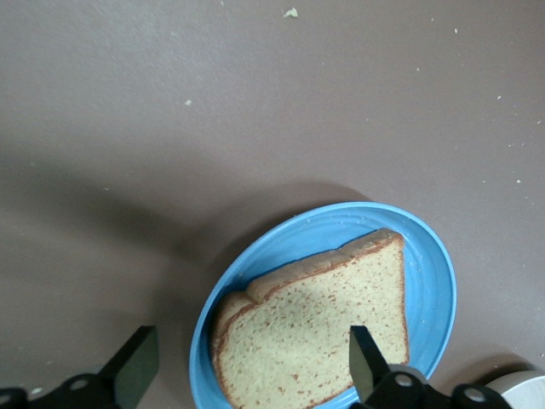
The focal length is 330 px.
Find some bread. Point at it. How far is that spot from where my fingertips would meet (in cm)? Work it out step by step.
Where the fingertips would meet: pixel (254, 333), depth ≈ 16.4 cm
Bread: pixel (278, 345), depth ≈ 21.6 cm
Forward = object depth − fingertip depth = 21.6 − 16.4 = 5.2 cm
Right of the fingertips ≈ 1.3 cm
Down from the fingertips ≈ 2.8 cm
Total distance = √(forward² + right² + down²) = √(5.2² + 1.3² + 2.8²) = 6.0 cm
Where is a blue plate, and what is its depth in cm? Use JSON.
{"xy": [322, 229], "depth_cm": 21.6}
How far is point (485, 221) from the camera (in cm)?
27.3
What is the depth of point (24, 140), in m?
0.161
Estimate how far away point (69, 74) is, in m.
0.160
